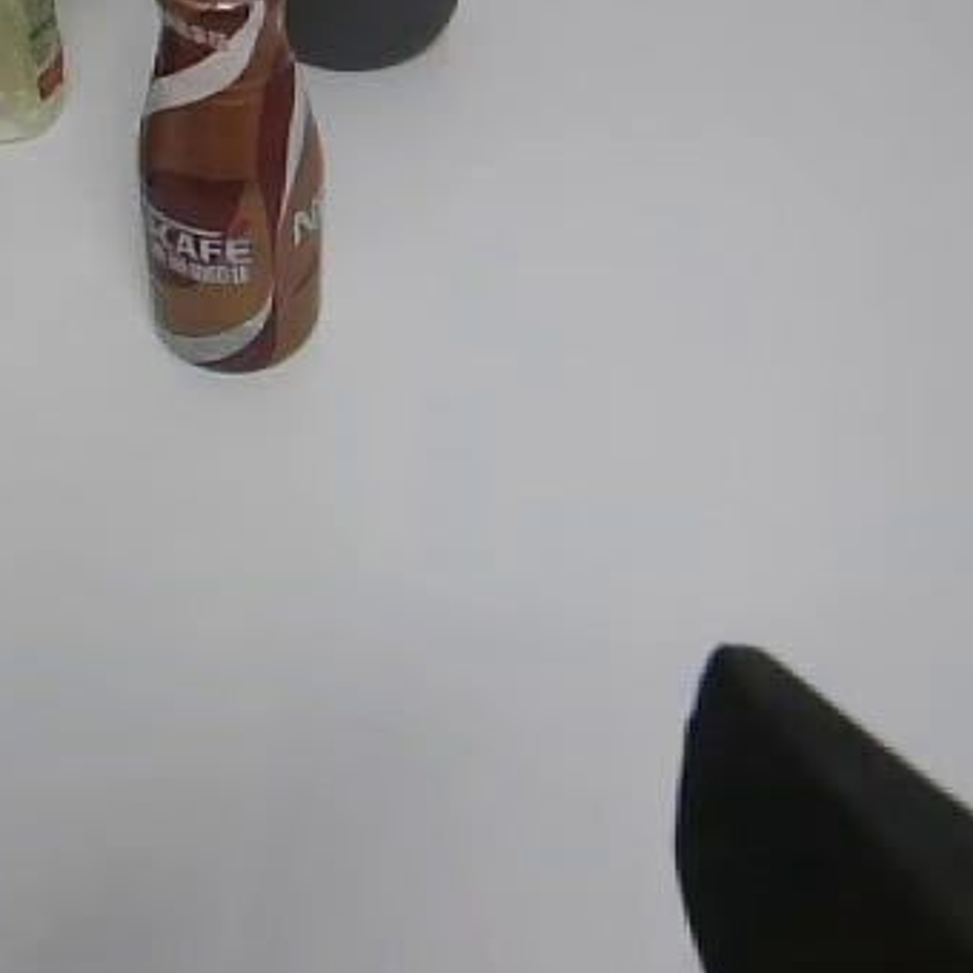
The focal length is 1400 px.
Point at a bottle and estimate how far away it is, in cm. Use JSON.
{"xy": [230, 153], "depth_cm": 38.6}
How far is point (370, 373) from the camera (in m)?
0.450
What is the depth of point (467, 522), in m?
0.414
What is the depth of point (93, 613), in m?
0.393
